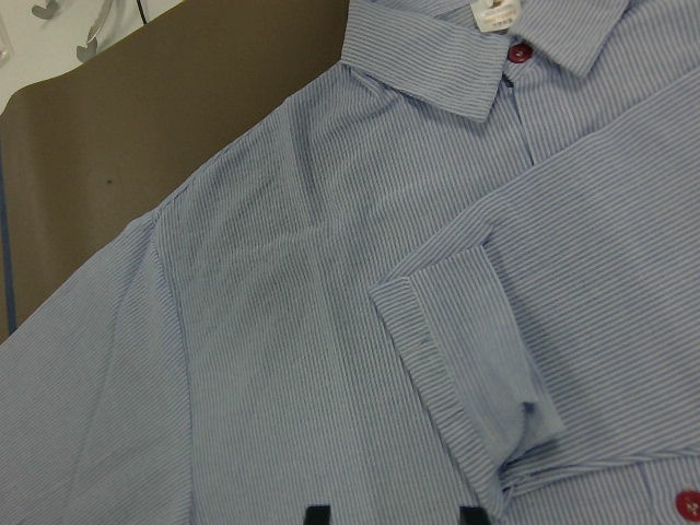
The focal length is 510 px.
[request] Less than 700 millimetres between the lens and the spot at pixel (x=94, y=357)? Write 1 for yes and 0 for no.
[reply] 1
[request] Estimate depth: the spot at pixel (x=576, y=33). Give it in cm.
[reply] Approximately 26.7 centimetres.
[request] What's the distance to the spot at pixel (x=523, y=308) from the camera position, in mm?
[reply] Approximately 258 millimetres.
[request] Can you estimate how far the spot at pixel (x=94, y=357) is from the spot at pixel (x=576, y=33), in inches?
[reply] Approximately 14.7 inches.
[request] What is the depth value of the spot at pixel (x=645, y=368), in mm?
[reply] Approximately 232 millimetres.
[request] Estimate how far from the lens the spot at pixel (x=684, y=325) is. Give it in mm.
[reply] Approximately 230 millimetres.
